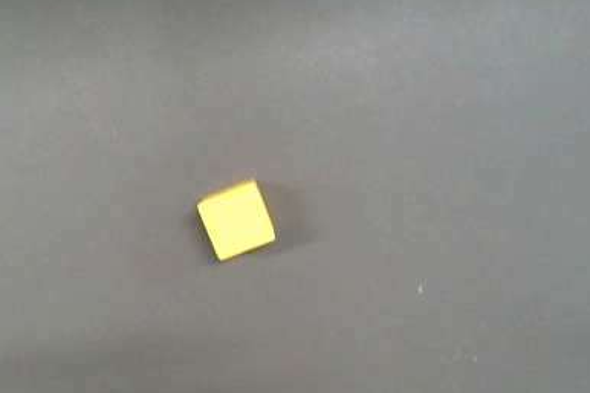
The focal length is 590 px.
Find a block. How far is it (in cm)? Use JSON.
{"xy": [234, 213], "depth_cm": 48.7}
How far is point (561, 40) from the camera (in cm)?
49.5
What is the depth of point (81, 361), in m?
0.573
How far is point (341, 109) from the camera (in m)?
0.514
